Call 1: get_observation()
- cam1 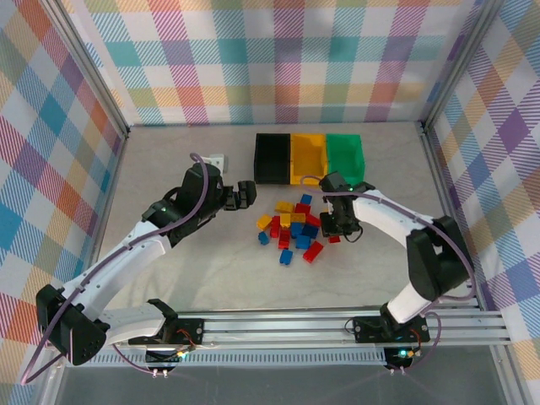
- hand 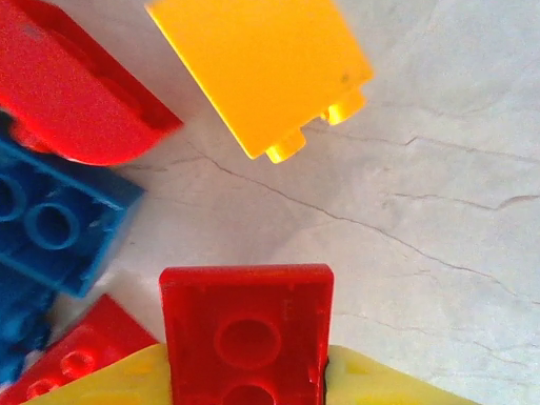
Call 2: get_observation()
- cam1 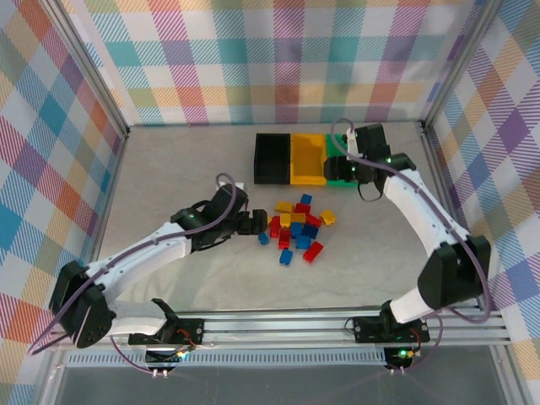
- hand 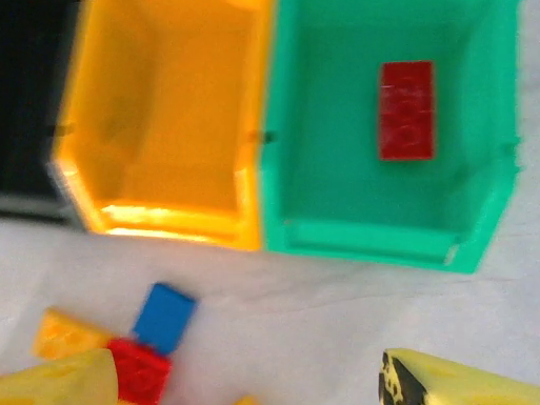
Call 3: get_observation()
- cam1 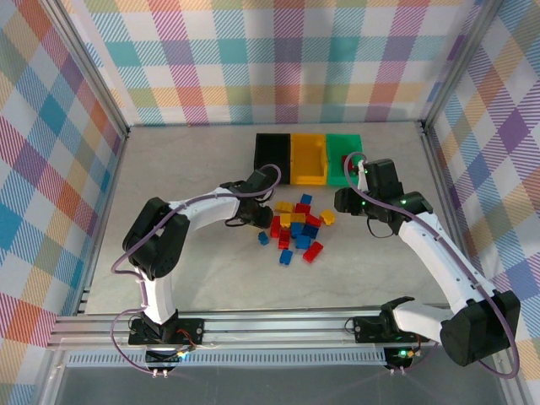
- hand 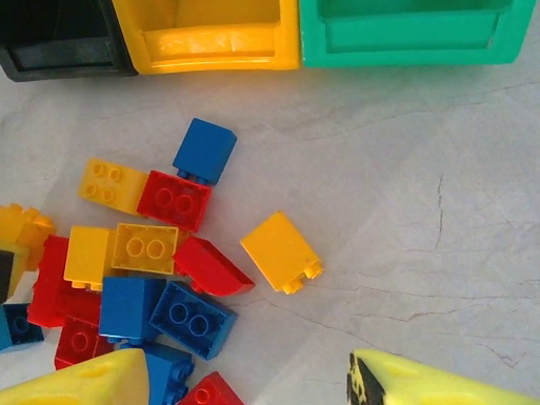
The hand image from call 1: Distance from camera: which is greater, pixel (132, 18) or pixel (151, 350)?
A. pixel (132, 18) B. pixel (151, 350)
A

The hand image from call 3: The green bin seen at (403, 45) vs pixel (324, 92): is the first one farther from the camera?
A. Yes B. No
B

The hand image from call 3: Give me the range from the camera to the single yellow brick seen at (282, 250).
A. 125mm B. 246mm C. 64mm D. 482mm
B

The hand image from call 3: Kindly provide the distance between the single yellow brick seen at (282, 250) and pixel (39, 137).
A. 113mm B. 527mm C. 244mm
C

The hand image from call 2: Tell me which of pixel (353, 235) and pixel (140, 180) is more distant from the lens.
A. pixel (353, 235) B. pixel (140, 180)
B

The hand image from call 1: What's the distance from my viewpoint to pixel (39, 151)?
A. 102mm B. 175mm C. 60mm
A

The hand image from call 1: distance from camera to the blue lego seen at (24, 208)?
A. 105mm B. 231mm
A

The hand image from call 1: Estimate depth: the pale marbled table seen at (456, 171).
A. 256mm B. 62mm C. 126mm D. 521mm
C

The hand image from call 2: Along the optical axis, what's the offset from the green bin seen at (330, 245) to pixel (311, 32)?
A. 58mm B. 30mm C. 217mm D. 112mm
A

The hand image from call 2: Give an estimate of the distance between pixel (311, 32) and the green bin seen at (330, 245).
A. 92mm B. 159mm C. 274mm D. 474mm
B

